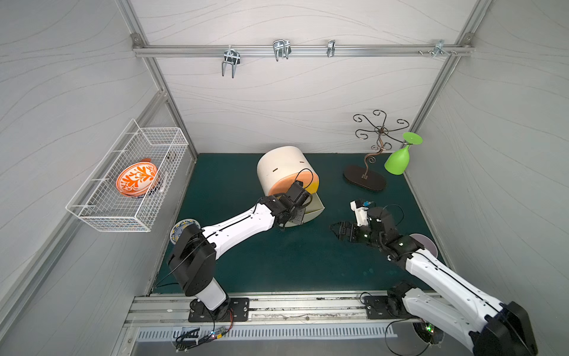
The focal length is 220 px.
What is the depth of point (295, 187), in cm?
65.8
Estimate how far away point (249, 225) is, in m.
0.52
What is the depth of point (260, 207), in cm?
58.2
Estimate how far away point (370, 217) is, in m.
0.65
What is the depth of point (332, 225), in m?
0.77
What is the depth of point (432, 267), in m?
0.52
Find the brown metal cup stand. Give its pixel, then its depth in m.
(365, 178), 1.114 m
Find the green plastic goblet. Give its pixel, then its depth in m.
(395, 164), 0.894 m
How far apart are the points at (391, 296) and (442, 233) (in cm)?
46.6
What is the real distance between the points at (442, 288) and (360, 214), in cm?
30.5
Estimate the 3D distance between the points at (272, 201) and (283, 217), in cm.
5.3
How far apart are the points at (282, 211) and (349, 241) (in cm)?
27.2
